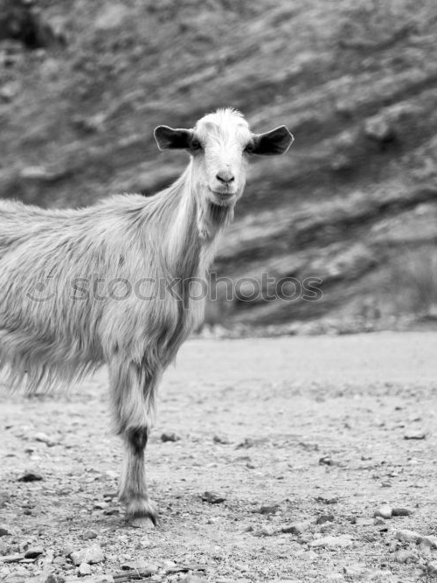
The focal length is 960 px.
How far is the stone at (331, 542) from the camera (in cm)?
482.0
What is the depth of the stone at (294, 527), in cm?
505.1
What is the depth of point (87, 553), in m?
4.832
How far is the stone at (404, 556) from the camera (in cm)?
455.1
